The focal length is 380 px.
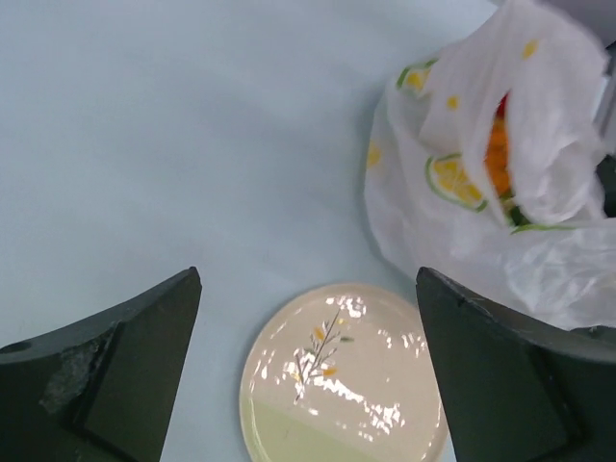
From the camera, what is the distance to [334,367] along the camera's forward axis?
1.192 feet

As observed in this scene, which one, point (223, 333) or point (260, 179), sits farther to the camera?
point (260, 179)

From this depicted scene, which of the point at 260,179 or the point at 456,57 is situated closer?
the point at 456,57

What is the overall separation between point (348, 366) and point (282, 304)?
88 millimetres

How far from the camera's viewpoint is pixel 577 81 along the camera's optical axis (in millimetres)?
257

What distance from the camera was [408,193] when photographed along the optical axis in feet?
1.138

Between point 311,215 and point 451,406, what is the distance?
295 millimetres

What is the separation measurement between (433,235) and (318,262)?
0.408ft

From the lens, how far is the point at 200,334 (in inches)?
13.77

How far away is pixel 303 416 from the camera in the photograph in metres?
0.348

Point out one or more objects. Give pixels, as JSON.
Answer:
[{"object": "fake fruits", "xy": [497, 159]}]

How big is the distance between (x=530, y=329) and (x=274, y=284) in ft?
0.988

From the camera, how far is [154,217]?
36.4cm

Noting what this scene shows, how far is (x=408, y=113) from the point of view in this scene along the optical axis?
369mm

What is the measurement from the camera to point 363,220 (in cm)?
40.9

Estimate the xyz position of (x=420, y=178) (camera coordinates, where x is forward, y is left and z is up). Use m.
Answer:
(0.328, -0.095, 0.048)

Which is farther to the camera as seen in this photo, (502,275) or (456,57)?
(456,57)

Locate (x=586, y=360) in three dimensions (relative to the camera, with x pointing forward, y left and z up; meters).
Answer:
(0.062, -0.046, -0.021)
